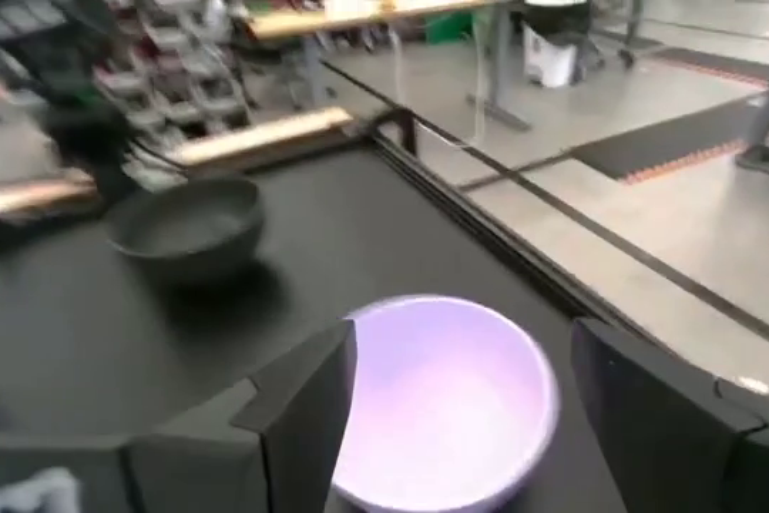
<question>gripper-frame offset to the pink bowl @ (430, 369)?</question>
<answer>Left 2 millimeters, down 141 millimeters, forward 194 millimeters.</answer>
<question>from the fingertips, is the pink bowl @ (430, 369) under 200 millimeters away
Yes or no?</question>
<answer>No.</answer>
